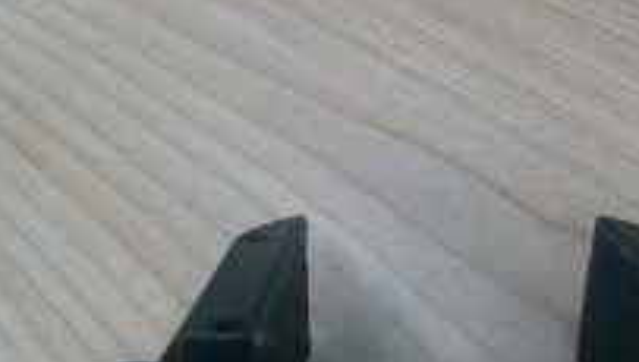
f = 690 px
Please determine whether the point at (x=373, y=237) is closer to the camera than the point at (x=203, y=17). Answer yes or no.

yes

I need to know: is the point at (x=341, y=61) nearer the camera than the point at (x=325, y=269) is? Answer yes or no.

no

Camera-to-point at (x=536, y=29) range? Reply in plain English.

Looking through the camera, the point at (x=536, y=29) is about 14.6cm away.

